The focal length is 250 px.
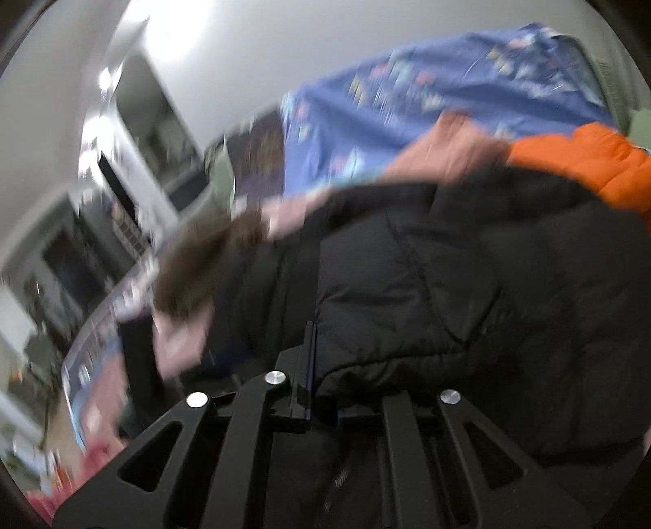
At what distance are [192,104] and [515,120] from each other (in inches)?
75.21

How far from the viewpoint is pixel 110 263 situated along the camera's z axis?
10.352 feet

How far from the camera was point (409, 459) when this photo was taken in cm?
4.6

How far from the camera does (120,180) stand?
8.462 ft

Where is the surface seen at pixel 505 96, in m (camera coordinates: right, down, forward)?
(0.600, -0.560, 0.512)

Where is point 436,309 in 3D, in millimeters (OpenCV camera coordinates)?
(44, 16, 89)

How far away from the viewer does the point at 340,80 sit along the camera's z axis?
0.814 m

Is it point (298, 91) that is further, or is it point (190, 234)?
point (298, 91)

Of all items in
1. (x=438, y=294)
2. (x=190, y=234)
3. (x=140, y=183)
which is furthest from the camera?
(x=140, y=183)

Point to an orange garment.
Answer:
[589,162]

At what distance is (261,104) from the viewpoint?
1.183 metres

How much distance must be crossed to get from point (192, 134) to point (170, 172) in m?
2.186

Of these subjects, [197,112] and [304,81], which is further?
[197,112]

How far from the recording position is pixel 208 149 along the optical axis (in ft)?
4.484

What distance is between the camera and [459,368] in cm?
7.5

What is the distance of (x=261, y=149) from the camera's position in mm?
1142

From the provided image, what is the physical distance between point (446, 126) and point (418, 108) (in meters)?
0.653

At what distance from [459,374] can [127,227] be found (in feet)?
14.608
